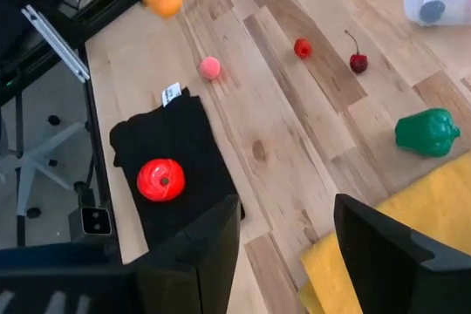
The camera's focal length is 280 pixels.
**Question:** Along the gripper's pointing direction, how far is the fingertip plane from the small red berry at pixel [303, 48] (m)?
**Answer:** 0.317

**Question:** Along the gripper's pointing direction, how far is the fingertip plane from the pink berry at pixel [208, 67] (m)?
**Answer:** 0.349

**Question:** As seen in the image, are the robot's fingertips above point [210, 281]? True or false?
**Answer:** True.

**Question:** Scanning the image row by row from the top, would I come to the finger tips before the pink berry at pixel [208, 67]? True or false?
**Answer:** False.

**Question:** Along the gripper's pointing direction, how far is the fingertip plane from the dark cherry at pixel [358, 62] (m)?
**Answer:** 0.273

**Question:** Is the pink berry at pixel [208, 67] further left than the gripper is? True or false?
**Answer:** True.

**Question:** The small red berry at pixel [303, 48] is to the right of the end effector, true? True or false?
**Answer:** True.

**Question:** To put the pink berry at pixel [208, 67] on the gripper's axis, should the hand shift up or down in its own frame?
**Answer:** up

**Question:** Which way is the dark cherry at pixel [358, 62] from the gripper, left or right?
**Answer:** right

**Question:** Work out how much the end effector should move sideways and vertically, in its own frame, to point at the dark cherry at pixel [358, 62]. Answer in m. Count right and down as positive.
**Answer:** 0.104, -0.044

